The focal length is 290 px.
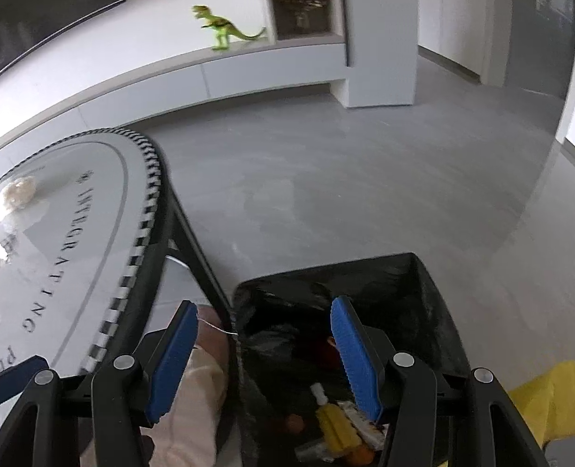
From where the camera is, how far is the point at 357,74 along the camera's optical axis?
1175 mm

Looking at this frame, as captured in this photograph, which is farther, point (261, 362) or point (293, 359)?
point (293, 359)

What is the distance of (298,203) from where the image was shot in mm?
892

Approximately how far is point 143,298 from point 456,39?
2.74m

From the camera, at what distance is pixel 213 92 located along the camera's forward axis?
1.15 meters

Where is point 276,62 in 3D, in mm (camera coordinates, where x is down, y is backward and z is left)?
(-742, -1089, 34)

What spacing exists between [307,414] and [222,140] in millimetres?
1113

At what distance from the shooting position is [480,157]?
3.257 feet

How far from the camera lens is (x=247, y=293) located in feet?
1.46

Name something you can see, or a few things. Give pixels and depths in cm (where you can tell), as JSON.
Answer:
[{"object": "tissue", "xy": [16, 194]}, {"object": "green toy dinosaur", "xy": [225, 27], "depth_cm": 102.0}]

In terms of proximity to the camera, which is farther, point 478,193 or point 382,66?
point 382,66

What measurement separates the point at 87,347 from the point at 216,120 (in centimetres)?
137.5

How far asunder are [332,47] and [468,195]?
2.724 ft

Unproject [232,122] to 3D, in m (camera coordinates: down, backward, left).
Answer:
(-0.545, -1.319, 0.264)

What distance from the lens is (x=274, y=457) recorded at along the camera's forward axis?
1.036 ft

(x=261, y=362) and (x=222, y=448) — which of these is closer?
(x=261, y=362)

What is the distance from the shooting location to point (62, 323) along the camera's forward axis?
7.74 inches

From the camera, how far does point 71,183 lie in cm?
36.2
